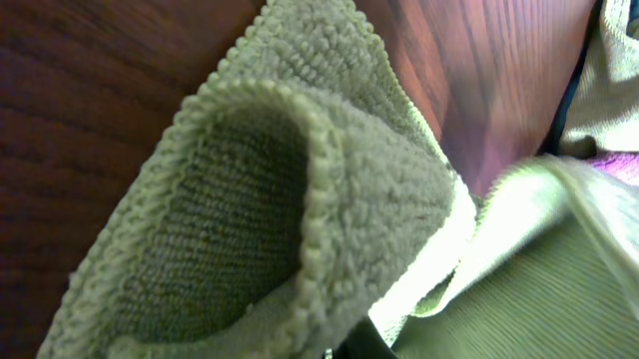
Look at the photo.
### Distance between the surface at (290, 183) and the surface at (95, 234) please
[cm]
3

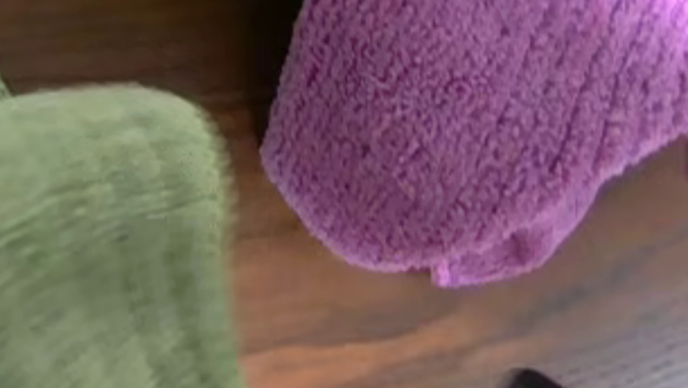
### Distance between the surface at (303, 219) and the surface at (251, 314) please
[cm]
3

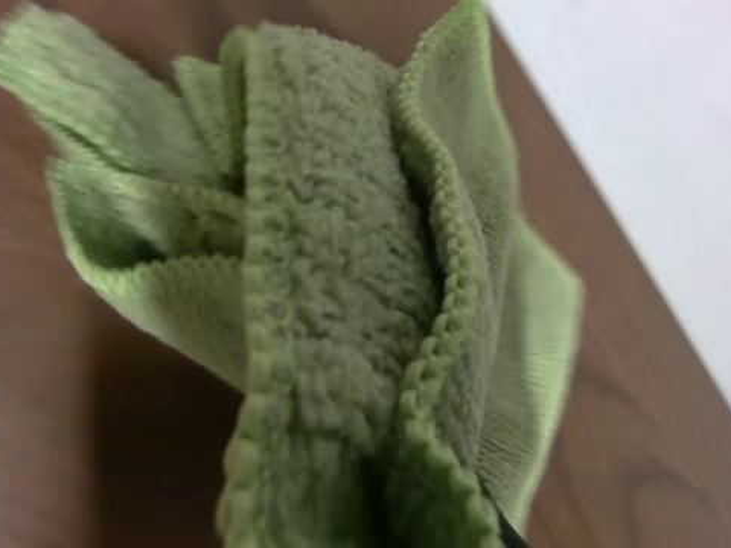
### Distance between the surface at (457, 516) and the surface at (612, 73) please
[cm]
23

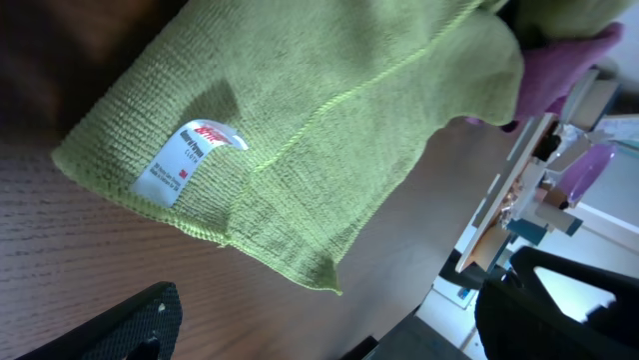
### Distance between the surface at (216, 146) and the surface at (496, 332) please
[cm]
10

